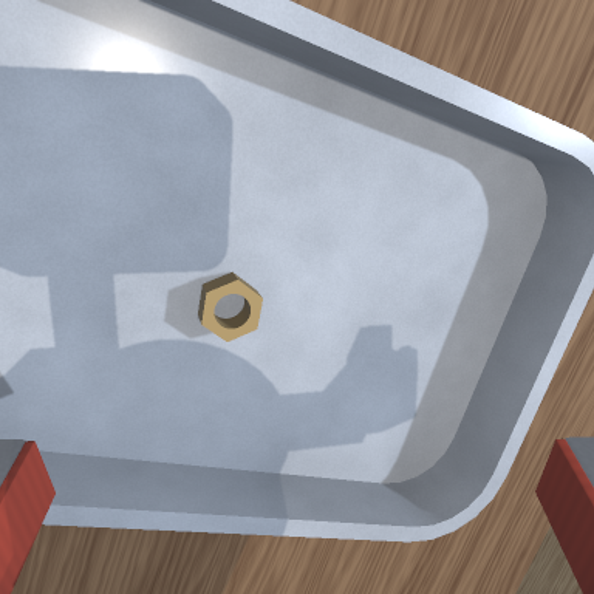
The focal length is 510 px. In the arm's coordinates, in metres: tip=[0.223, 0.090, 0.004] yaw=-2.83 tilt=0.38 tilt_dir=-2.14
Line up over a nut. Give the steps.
Nut: at (235, 322)
Where the gripper would land: (216, 308)
Gap right in the picture: about 0.005 m
Gap up in the picture: about -0.004 m
Picture right, in the arm's axes = (cos(yaw), sin(yaw)) = (cos(-2.83), sin(-2.83)) = (-0.952, -0.307)
Picture up, in the arm's axes = (-sin(yaw), cos(yaw)) = (0.307, -0.952)
Move = gap right * picture right + gap up * picture up = 0.005 * (-0.952, -0.307) + (-0.004) * (0.307, -0.952) = (-0.006, 0.002) m
Target = tip + move = (0.223, 0.090) + (-0.006, 0.002) = (0.217, 0.092) m
Length of the move = sqrt((-0.006)^2 + 0.002^2) = 0.006 m
Lined up already (within 0.02 m)? 0.006 < 0.02, so yes
